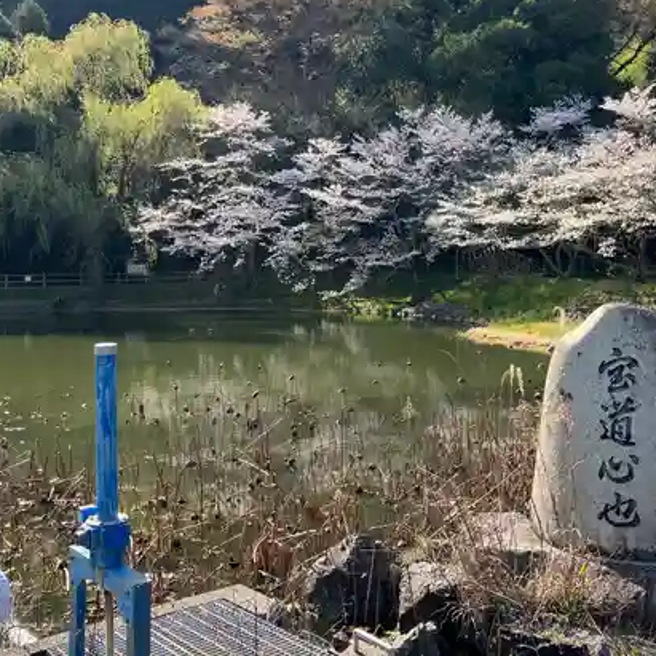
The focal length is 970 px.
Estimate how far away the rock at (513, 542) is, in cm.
387.9
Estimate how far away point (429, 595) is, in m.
3.746
